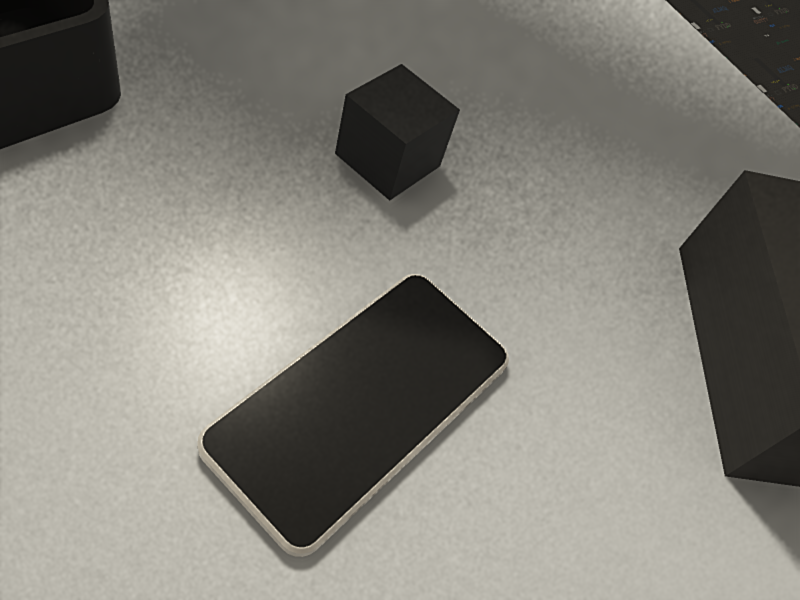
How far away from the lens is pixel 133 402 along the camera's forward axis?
327 millimetres

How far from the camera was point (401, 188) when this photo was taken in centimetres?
42.5

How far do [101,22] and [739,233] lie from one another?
347 millimetres

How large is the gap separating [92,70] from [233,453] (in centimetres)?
22.1

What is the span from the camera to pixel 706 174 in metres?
0.49

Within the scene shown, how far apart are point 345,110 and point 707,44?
1.110 feet

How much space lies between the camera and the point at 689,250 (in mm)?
437

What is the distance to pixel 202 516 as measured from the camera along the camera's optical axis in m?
0.31

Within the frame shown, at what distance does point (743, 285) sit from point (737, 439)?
0.08 meters

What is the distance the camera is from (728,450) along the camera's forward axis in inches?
14.49

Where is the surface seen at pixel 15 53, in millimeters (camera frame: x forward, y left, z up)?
(354, 184, 118)

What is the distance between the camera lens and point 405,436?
33.6cm

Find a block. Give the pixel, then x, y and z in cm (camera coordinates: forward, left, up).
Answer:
[395,130], at (39.1, 0.2, 9.0)

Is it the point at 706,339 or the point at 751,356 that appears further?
the point at 706,339

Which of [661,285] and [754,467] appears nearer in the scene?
[754,467]

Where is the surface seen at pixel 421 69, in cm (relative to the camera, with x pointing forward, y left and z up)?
(49.5, -1.4, 15.4)

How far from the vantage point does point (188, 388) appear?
0.34 m
